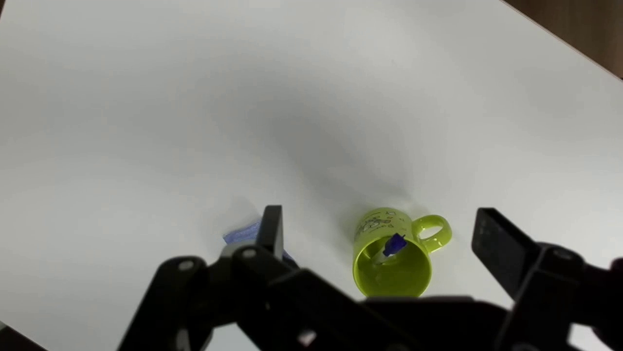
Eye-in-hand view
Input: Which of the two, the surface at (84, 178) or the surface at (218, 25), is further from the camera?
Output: the surface at (84, 178)
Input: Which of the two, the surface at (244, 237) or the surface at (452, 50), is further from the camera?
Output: the surface at (244, 237)
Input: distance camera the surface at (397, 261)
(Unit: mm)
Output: approximately 472 mm
